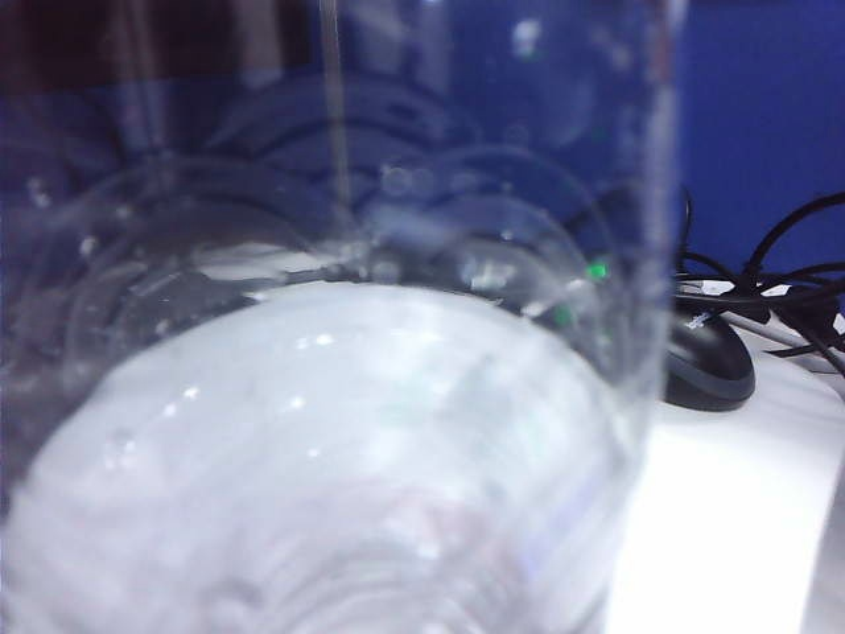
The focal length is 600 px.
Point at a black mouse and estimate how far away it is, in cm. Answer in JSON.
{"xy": [708, 363], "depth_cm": 26.6}
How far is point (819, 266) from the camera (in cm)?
34.9
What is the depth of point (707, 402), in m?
0.266
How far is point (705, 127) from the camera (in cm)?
45.3
